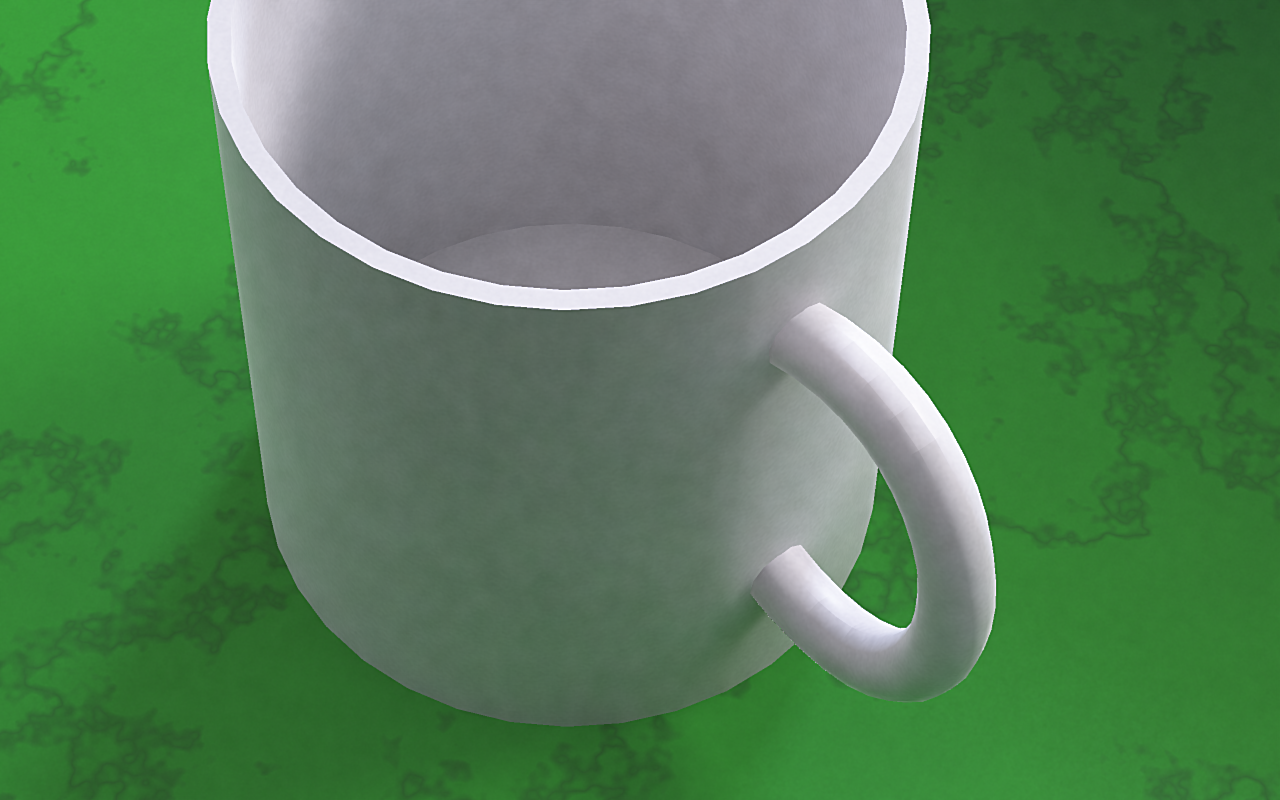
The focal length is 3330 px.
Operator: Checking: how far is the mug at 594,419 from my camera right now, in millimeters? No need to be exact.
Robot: The mug at 594,419 sits 414 mm from the camera.
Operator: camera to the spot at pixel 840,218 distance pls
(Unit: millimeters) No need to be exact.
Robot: The range from the camera to the spot at pixel 840,218 is 405 mm.
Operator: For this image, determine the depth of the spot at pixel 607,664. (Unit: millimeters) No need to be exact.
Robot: The spot at pixel 607,664 appears at a camera distance of 462 mm.
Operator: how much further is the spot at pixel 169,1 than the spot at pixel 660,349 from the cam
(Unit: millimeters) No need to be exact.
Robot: In this image, the spot at pixel 169,1 is behind the spot at pixel 660,349 by roughly 151 mm.
